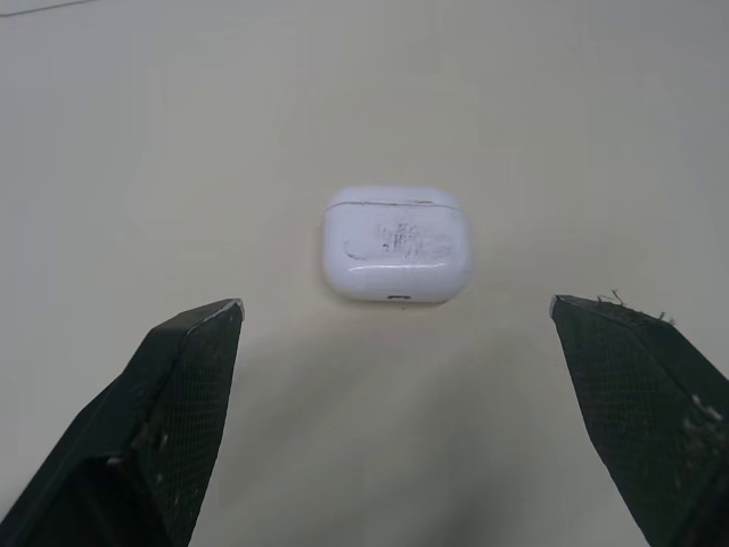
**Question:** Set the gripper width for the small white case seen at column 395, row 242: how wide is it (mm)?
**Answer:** The small white case seen at column 395, row 242 measures 48 mm across.

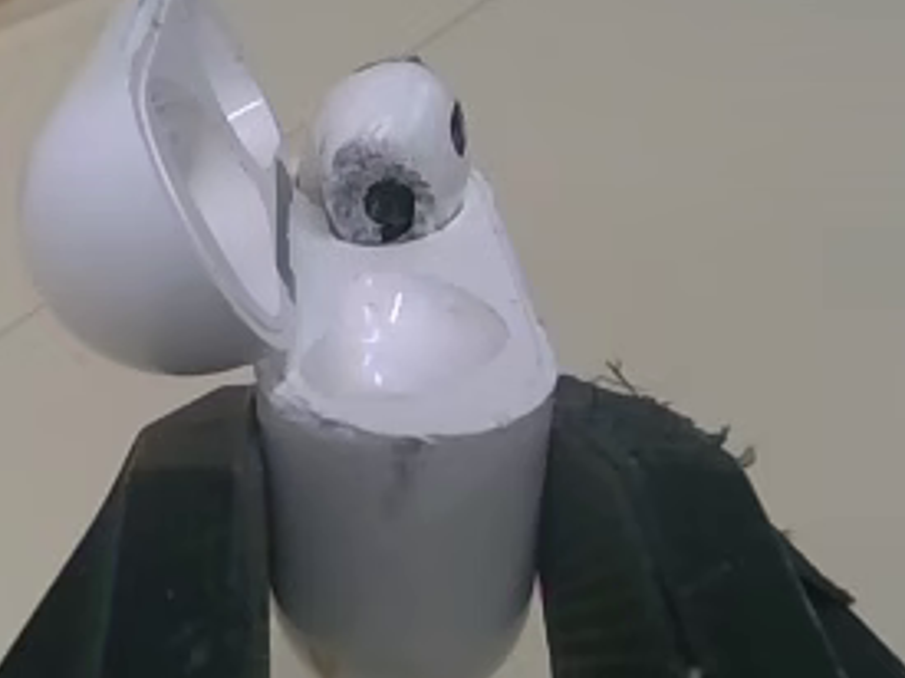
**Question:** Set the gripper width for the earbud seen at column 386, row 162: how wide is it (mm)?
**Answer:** The earbud seen at column 386, row 162 measures 11 mm across.

